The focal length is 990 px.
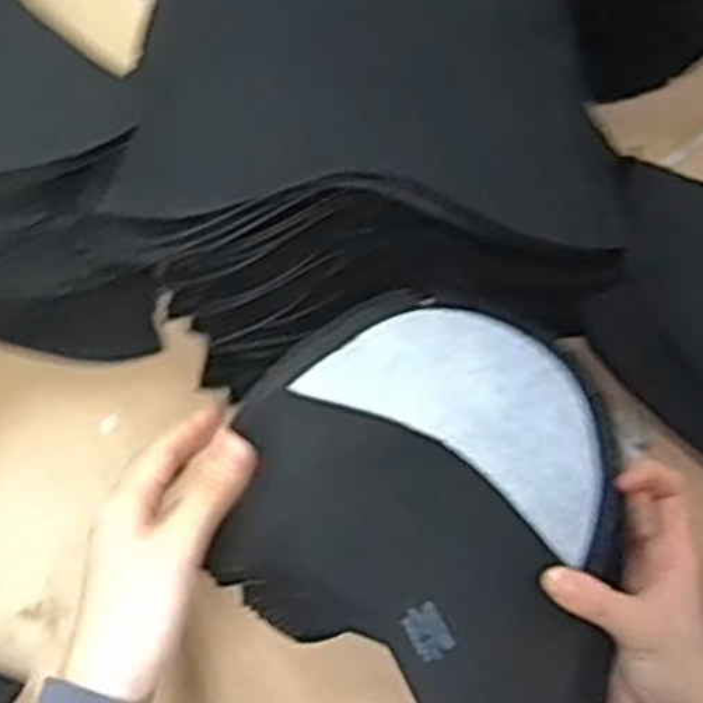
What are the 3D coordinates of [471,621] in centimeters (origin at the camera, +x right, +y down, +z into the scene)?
(5.5, 12.5, 46.6)

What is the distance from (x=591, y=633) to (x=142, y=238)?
0.982ft

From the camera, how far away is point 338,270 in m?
0.572

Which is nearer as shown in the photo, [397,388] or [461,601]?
[461,601]

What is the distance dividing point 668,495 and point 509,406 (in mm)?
90

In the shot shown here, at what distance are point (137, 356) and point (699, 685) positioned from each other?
0.353 meters

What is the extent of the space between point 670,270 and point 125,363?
33.4 centimetres

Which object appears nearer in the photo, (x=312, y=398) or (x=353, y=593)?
(x=353, y=593)

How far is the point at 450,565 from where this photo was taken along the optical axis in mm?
473

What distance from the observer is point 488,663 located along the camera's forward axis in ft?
1.517

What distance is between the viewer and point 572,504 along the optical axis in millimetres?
488

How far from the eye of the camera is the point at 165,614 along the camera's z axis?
1.344 feet

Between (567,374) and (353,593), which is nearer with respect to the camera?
(353,593)

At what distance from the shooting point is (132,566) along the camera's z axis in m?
0.422

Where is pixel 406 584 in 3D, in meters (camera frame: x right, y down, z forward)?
(0.025, 0.109, 0.466)

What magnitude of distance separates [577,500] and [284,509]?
0.143 meters

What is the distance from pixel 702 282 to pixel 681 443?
0.100 metres

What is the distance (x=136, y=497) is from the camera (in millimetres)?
444

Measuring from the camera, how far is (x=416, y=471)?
1.612ft

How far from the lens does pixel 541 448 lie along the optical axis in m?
0.502

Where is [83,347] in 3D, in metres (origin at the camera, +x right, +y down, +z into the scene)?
(-0.162, -0.002, 0.589)
